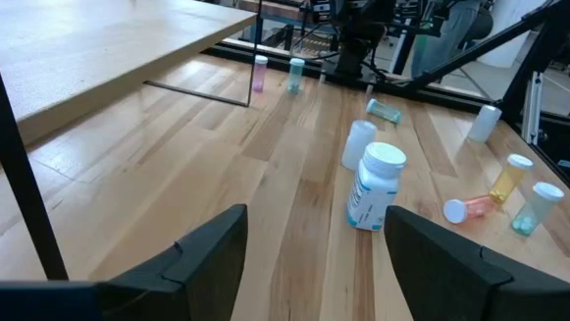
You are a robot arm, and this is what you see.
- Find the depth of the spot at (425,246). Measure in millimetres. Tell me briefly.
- Roughly 79 mm.
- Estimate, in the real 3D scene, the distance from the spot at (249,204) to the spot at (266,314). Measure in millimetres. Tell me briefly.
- 123 mm or so.
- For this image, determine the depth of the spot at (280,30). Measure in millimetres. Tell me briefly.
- About 2006 mm from the camera.
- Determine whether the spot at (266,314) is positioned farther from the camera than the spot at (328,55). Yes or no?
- no
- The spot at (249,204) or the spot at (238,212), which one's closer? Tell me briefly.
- the spot at (238,212)
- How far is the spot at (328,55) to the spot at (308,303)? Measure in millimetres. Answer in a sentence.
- It comes to 641 mm.
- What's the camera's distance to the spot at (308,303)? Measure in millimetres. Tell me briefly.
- Depth: 251 mm.
